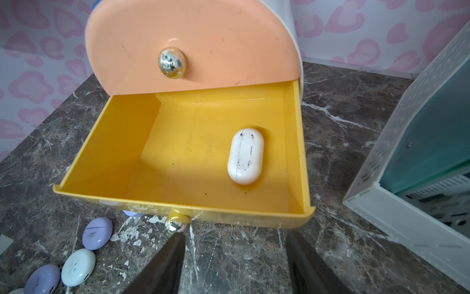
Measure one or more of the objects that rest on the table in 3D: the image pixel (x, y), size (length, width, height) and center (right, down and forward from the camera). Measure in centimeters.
1. white round disc: [78, 267], [4.7, 4.3, 2.2], [-25.9, 18.8, 27.3] cm
2. purple round disc: [98, 232], [4.6, 4.4, 2.3], [-24.4, 14.5, 29.3] cm

